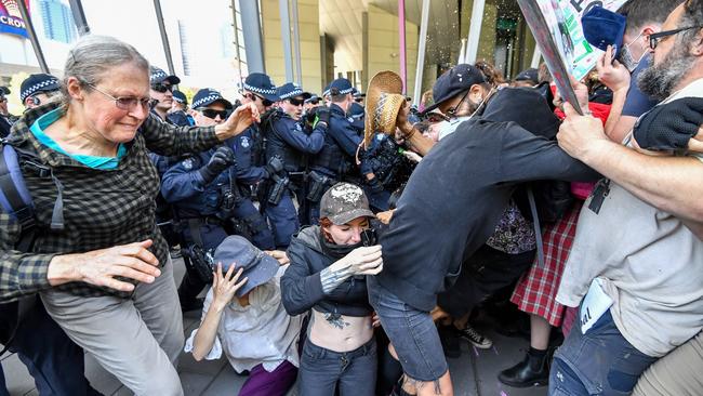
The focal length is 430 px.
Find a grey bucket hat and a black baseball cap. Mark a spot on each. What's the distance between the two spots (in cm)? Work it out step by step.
Grey bucket hat: pixel (246, 261), depth ≈ 179.1 cm
Black baseball cap: pixel (454, 83), depth ≈ 164.9 cm
Gap across the image ≈ 109.2 cm
Depth gap = 179.1 - 164.9 = 14.2 cm
Straight-line distance = √(gap across the image² + depth gap²) = √(109.2² + 14.2²) = 110.1 cm
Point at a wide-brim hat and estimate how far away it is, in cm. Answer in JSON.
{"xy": [382, 104], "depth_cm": 180.3}
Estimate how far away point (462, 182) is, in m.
1.267
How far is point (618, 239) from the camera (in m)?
1.150
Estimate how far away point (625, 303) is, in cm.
116.8
